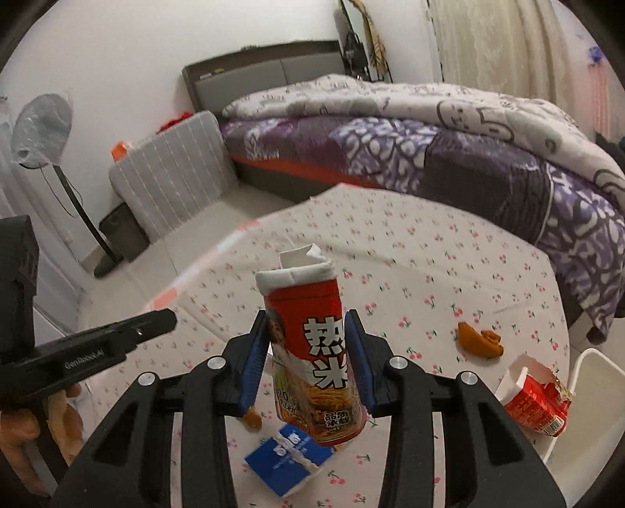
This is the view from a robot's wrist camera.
- Need the farther of pixel (474, 417) and pixel (211, 182) from the camera.
- Pixel (211, 182)
- Pixel (152, 266) — depth?
- 100.3 centimetres
- Is it the case that pixel (200, 293) is closer to the camera than pixel (359, 280)? Reply YES or NO.
- NO
- the camera and pixel (214, 122) less than 200 centimetres apart? Reply YES or NO.
- YES
